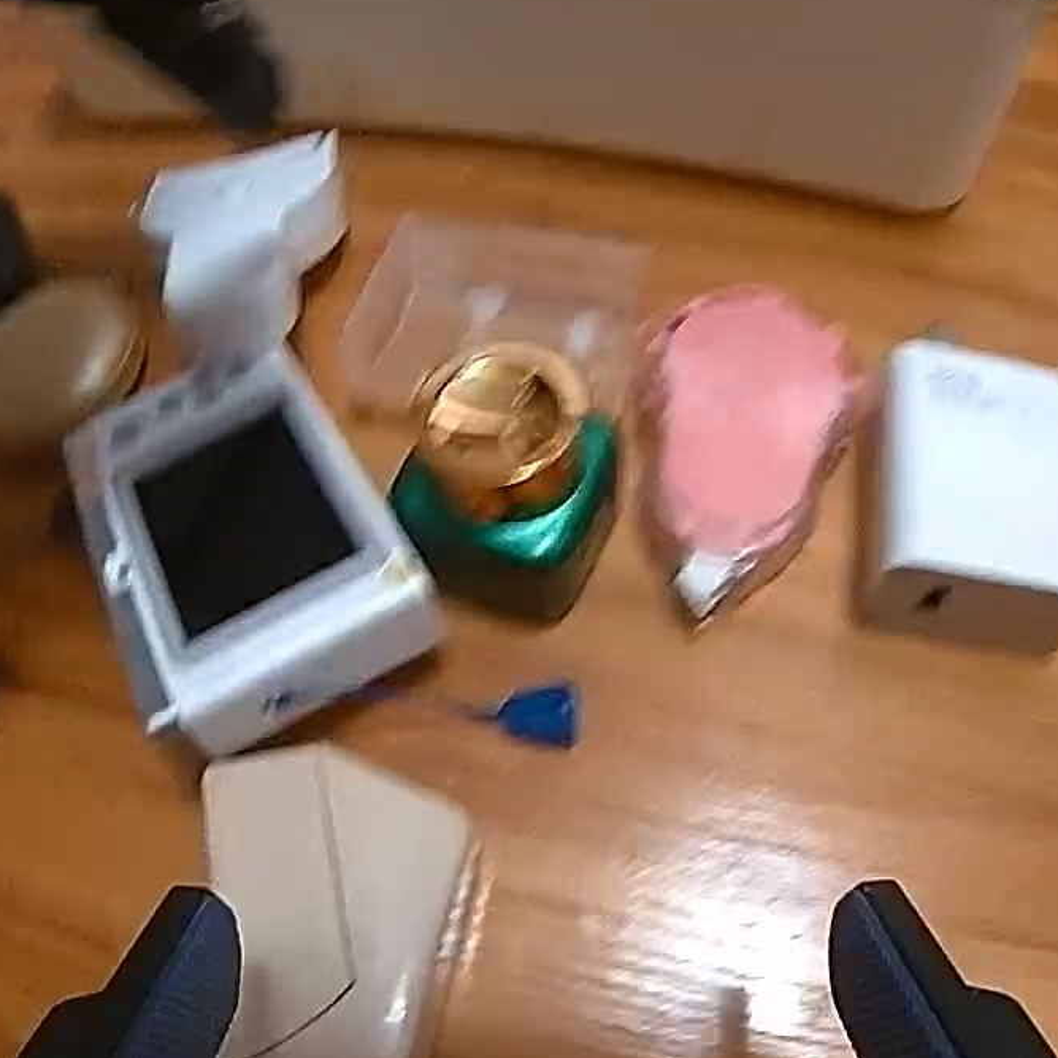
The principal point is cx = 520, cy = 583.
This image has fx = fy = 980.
[request] Where in 3D space is the gold lid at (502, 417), relative to the camera? Use the camera axes x forward, y left, z up and give the answer in cm.
[reply] [15.9, 0.6, 3.7]
